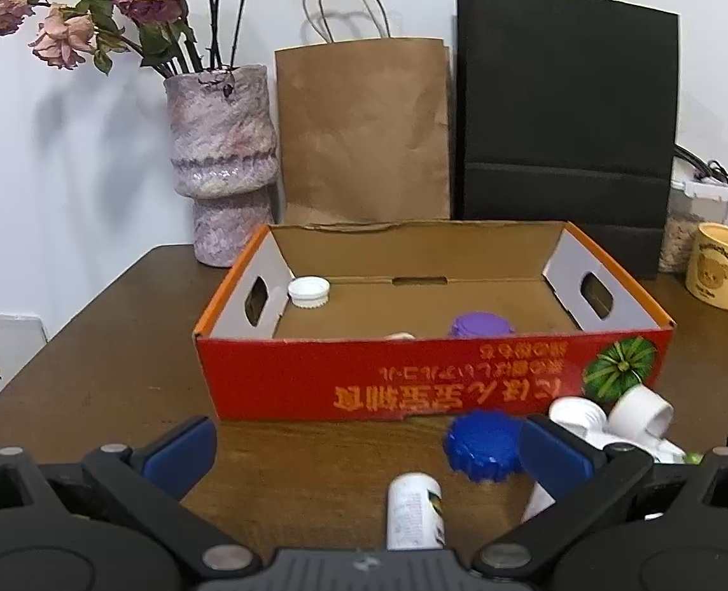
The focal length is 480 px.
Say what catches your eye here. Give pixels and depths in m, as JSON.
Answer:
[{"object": "white cap", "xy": [309, 292], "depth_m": 0.472}, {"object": "red cardboard box", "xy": [435, 380], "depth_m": 0.305}, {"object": "black paper bag", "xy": [566, 119], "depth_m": 0.464}, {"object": "blue cap", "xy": [483, 444], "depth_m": 0.277}, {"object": "brown paper bag", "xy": [365, 132], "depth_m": 0.538}, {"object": "small white bottle", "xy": [414, 511], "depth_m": 0.223}]

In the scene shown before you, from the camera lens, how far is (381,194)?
558 millimetres

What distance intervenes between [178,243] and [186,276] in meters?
0.132

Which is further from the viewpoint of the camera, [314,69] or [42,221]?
[42,221]

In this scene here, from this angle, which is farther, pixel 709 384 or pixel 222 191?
pixel 222 191

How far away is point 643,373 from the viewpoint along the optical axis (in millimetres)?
301

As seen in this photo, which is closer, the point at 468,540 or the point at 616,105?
the point at 468,540

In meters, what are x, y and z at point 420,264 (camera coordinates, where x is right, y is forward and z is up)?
(0.061, 0.517, 0.033)

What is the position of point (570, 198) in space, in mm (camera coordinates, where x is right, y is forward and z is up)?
(235, 498, 112)

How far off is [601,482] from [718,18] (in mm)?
744

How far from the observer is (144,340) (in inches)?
17.00

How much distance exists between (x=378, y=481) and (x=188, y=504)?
0.119 metres

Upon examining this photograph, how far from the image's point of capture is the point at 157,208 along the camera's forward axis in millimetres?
682

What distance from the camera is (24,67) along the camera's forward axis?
582 millimetres

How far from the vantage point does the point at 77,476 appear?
8.1cm

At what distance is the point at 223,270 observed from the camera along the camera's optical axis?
0.578 metres

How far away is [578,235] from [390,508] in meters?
0.351

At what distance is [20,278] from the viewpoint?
2.528 feet
